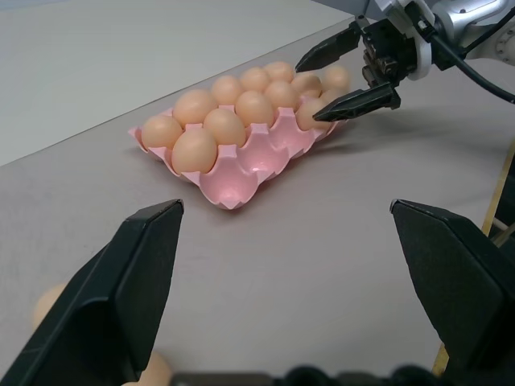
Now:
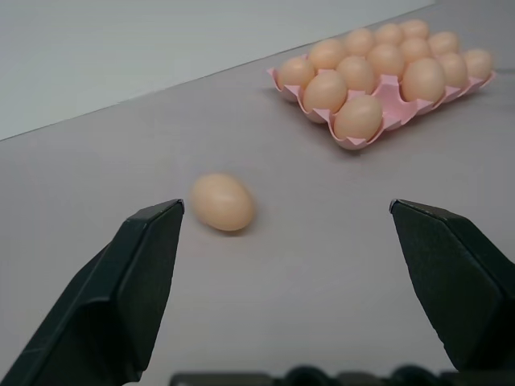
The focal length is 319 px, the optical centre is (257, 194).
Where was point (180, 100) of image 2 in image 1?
[24, 176]
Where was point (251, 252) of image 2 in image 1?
hidden
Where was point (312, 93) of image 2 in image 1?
[180, 154]
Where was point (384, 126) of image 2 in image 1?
[258, 181]
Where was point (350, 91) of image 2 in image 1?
[220, 146]
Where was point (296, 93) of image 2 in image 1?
[162, 156]
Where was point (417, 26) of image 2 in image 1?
[280, 68]
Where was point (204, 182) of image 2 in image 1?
[45, 300]
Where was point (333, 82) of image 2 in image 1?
[201, 139]
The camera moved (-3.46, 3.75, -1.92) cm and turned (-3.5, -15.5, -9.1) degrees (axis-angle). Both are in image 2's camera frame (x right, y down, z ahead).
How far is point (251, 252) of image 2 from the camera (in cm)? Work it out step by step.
In image 1: hidden, so can't triangulate
Estimated depth ≈ 21.5 cm
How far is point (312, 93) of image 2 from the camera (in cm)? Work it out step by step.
In image 1: (180, 154)
Lens distortion: small
Without the rotation = (180, 154) rotated by (3.5, 15.5, 9.1) degrees = (276, 130)
Disparity in y = 130 − 93 = 37 px
Pixels from centre = 130 − 194 = -64 px
Depth = (focal length × move down − pixels from centre × move ahead) ÷ disparity = (319 × 3.75 − (-64) × (-1.92)) ÷ 37 = (1196.25 − 122.88) ÷ 37 = 1073.37 ÷ 37 = 29.0 cm
